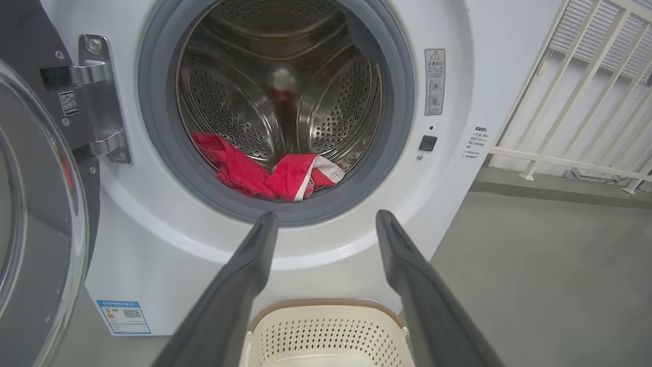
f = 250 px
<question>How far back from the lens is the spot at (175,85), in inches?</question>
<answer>approx. 12.7 in</answer>
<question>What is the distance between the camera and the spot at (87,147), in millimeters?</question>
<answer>approx. 270 mm</answer>
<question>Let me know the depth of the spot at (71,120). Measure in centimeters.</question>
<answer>approx. 23.8 cm</answer>
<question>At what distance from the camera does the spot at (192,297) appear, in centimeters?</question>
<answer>approx. 48.3 cm</answer>
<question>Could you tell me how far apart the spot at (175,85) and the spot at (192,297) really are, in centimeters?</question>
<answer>approx. 38.5 cm</answer>
